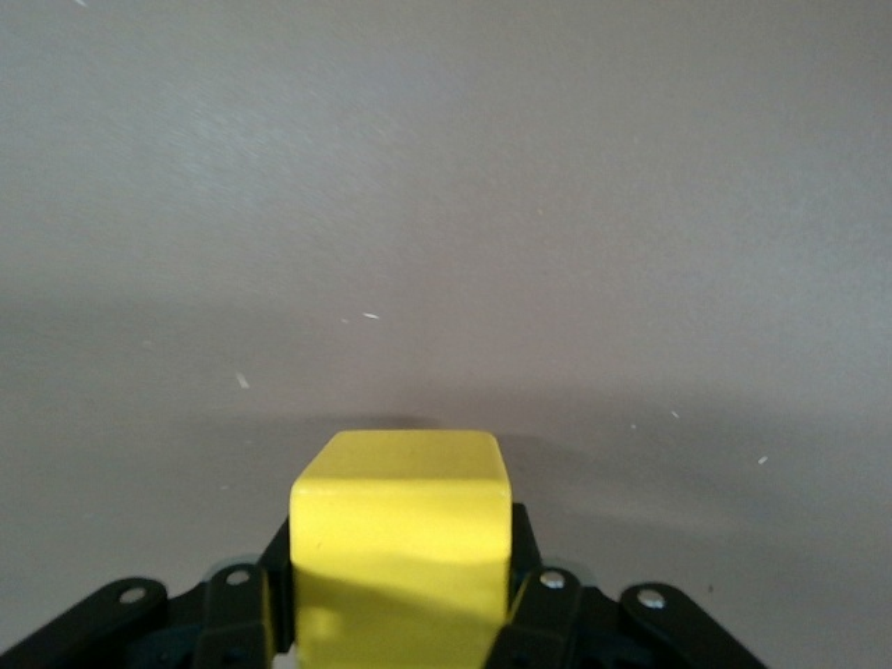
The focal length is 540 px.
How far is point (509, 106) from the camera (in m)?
0.183
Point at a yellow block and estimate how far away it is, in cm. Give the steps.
Position in the image: (400, 512)
Opposite edges: (291, 549), (509, 549)
Apparent size = 509 − 291 = 218 px
Real size ≈ 4.8 cm
Depth = focal length × real size / apparent size = 540 × 4.8 / 218 = 11.9 cm
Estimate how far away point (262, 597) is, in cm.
11.1
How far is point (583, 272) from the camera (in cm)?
18.7
